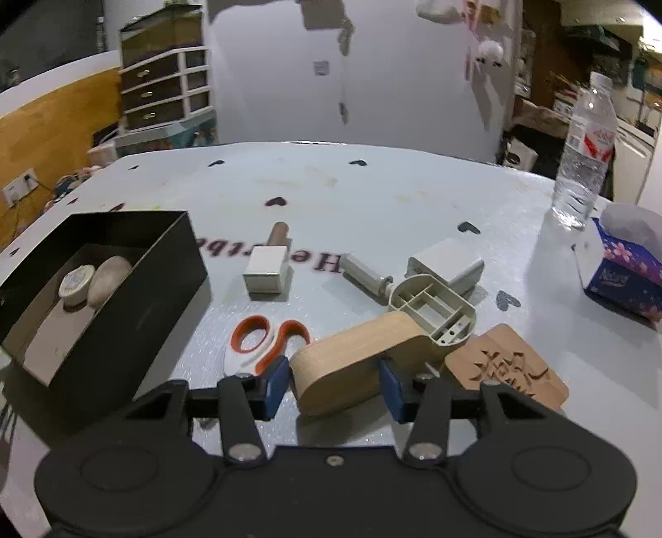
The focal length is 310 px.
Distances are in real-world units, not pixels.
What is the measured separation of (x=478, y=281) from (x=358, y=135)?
94.7 centimetres

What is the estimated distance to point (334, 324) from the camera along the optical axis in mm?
225

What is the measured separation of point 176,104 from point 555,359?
4.029ft

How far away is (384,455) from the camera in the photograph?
2.15 inches

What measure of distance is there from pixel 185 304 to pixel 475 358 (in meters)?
0.223

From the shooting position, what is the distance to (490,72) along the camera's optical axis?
73.9cm

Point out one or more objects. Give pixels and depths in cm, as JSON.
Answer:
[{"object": "wooden plaque", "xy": [507, 369], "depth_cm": 16.9}, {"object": "tabletop", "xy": [372, 199], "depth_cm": 36.7}]

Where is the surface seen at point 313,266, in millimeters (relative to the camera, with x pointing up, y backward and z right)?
(18, -274, -22)

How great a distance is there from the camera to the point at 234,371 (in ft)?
0.616

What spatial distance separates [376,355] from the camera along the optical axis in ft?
0.445

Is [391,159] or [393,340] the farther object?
[391,159]

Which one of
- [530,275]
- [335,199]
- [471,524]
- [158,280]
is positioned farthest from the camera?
[335,199]

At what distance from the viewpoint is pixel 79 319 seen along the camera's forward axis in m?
0.222

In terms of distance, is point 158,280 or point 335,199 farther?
point 335,199

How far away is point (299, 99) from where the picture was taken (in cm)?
98.3

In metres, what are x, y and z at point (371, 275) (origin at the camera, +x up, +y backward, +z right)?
(0.009, -0.242, 0.026)

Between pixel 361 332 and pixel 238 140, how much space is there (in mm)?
1247

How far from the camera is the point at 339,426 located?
16.7cm
